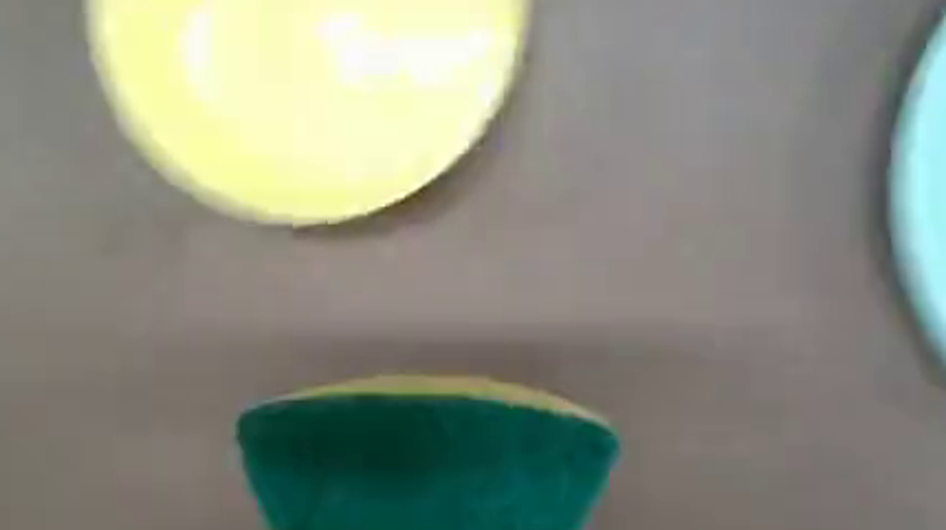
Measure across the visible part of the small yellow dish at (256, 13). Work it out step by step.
Physical span ≈ 12.2 cm
Opposite edges: (89, 13), (526, 13)
Apparent span = 526 - 89 = 437 px
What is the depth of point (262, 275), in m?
0.29
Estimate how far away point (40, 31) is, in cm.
28.3
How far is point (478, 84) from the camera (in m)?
0.25
